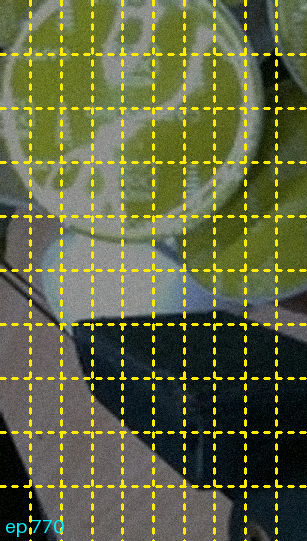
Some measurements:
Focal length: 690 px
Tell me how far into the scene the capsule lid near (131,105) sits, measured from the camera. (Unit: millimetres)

126 mm

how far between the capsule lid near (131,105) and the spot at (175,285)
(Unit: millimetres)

40 mm

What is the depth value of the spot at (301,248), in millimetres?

123 mm

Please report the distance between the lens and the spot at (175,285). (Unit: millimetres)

145 mm

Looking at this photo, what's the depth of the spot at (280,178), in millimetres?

132 mm

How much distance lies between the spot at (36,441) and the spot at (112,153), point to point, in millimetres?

459 mm

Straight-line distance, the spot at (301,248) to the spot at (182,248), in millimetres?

29 mm

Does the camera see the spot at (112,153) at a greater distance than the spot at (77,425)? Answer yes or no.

no

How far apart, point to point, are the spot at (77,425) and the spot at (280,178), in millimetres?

414 mm

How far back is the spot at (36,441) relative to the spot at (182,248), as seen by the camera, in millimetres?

410 mm

